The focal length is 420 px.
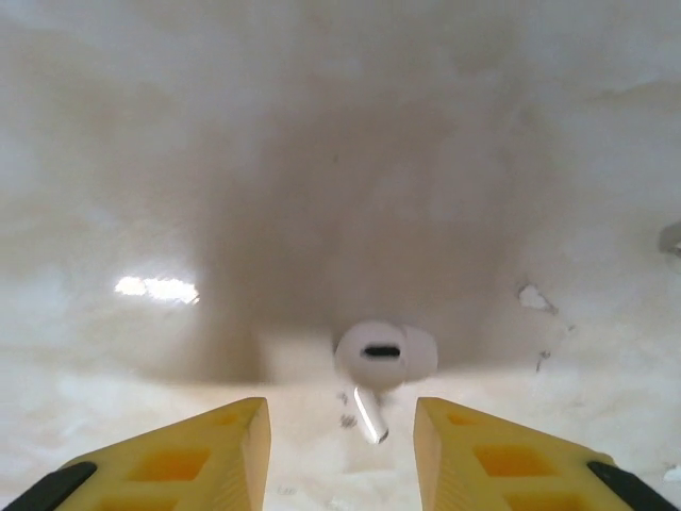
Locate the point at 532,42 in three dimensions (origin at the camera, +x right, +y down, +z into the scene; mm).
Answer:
(35, -40, 76)

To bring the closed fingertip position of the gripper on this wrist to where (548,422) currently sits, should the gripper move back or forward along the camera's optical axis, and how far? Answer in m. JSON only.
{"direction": "forward", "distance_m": 0.020}

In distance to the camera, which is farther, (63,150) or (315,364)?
(315,364)

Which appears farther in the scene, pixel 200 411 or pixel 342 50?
pixel 200 411

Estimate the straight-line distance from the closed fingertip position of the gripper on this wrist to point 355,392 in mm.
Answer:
13

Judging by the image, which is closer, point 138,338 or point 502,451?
point 502,451

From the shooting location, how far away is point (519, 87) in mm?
79

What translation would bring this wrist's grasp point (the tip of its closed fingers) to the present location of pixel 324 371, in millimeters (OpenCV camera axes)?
(-5, -8, 9)

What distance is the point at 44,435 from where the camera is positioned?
0.106 metres

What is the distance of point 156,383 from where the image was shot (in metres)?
0.101

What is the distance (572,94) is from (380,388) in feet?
0.237

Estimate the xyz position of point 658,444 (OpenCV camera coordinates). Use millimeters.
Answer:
(91, 53, 118)

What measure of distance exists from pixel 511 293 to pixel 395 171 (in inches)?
1.58

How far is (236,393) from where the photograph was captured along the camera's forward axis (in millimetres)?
104

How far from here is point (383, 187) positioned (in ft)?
0.279

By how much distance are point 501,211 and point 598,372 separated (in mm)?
54

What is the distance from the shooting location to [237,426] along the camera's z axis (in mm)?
76

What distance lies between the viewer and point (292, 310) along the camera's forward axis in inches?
3.75

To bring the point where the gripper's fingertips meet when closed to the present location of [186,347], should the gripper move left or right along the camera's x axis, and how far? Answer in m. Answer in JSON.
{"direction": "left", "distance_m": 0.037}

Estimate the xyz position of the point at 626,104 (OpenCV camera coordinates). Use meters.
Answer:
(0.056, -0.030, 0.081)

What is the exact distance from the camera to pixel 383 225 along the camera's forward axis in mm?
88

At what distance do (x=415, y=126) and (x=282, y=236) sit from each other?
0.035m

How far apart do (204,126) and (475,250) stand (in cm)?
6.1

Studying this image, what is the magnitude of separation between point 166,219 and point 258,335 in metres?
0.033

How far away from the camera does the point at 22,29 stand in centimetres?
7.1
